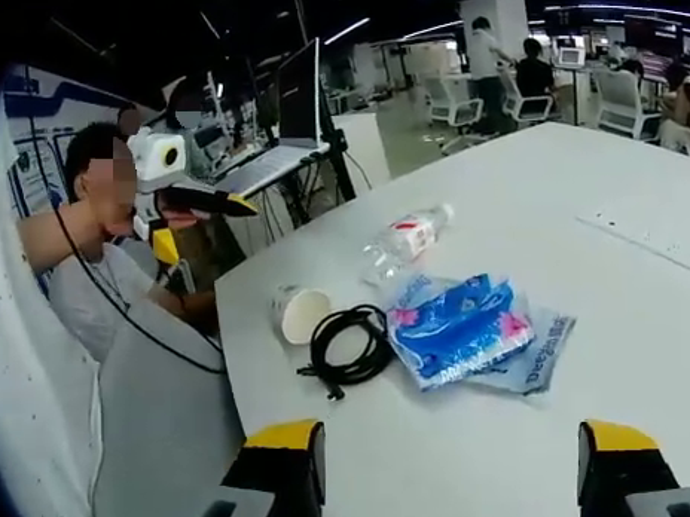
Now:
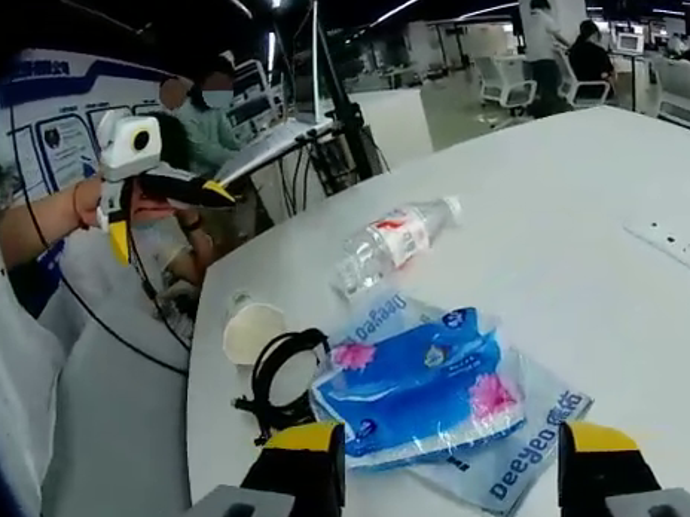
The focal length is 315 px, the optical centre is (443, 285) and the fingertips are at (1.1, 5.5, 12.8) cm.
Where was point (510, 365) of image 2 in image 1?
[520, 303]
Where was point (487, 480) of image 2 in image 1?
[520, 377]
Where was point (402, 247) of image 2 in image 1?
[416, 243]
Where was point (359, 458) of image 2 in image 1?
[428, 379]
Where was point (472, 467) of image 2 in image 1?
[508, 370]
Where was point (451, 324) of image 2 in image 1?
[473, 285]
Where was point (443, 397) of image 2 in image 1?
[479, 329]
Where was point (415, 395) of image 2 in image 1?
[461, 330]
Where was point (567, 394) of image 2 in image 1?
[558, 318]
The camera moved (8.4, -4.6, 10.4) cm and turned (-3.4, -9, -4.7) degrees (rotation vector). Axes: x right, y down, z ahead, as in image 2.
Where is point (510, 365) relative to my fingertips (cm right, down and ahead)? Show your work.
Match in image 1: (520, 303)
Lens distortion: small
With the camera's turn undone = (520, 303) rotated by (3.4, 9, 4.7) degrees = (574, 293)
Parallax in y = 293 − 365 = -72 px
Pixels from centre = 293 − 285 = 8 px
Depth = (focal length × move down − pixels from centre × move ahead) / parallax = (315 × (-4.6) − 8 × 10.4) / (-72) = (-1449 − 83.2) / (-72) = -1532.2 / (-72) = 21.3 cm
Right of the camera ≈ 4.7 cm
Down from the camera ≈ 5.6 cm
Offset = (right, down, depth) − fingertips = (4.7, 5.6, 21.3) − (1.1, 5.5, 12.8) = (3.6, 0.1, 8.5) cm
Would closing now pinch that exact spot? no
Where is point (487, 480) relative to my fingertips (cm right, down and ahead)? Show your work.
Match in image 1: (520, 377)
Lens distortion: too large to triangulate
Depth ≈ 16.8 cm
Right of the camera ≈ 2.7 cm
Down from the camera ≈ 12.3 cm
Offset = (right, down, depth) − fingertips = (2.7, 12.3, 16.8) − (1.1, 5.5, 12.8) = (1.6, 6.8, 4.0) cm
Would closing now pinch that exact spot? no
